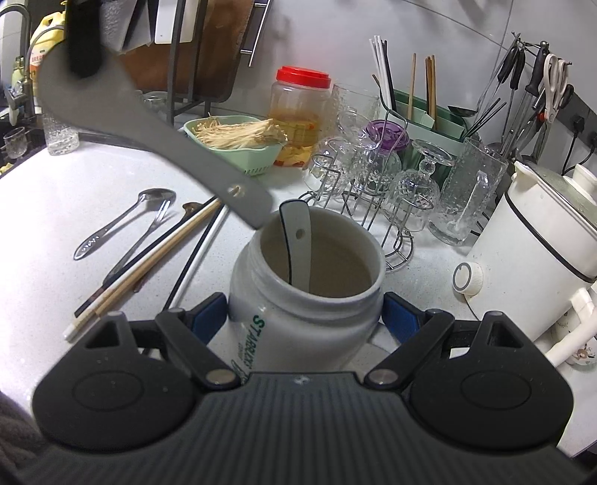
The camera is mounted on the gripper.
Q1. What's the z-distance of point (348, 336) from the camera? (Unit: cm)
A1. Somewhere near 10.5 centimetres.

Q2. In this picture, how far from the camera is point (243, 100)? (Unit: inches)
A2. Point (243, 100) sits about 20.5 inches away.

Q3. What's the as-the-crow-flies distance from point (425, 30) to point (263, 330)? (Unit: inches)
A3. Just about 21.3 inches.

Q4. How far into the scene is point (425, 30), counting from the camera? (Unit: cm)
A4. It's 37.0 centimetres away.

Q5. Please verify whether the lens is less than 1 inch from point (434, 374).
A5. No.

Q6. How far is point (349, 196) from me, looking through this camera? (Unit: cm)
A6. Estimated at 38.7 centimetres.

